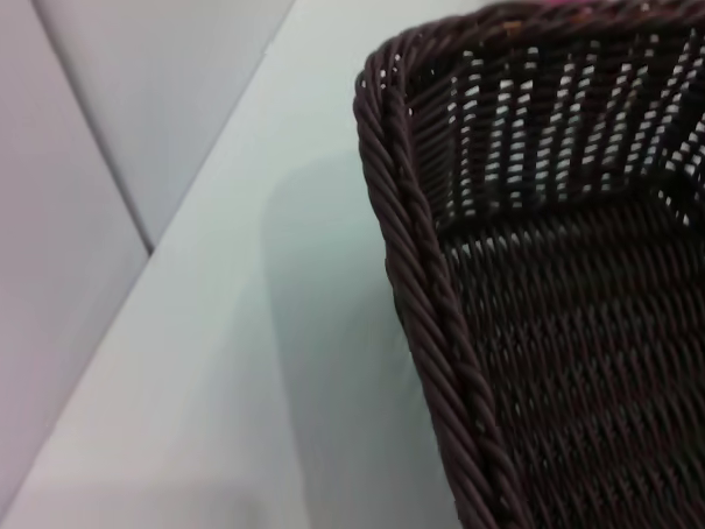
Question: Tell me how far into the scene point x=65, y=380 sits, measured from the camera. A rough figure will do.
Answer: 28 cm

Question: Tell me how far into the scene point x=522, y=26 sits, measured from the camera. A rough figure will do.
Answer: 25 cm

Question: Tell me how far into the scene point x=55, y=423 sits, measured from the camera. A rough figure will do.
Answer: 28 cm

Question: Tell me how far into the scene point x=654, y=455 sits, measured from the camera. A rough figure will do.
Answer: 28 cm

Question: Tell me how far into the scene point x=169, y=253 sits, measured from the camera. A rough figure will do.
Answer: 32 cm

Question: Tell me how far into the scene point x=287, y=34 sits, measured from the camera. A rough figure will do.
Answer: 39 cm

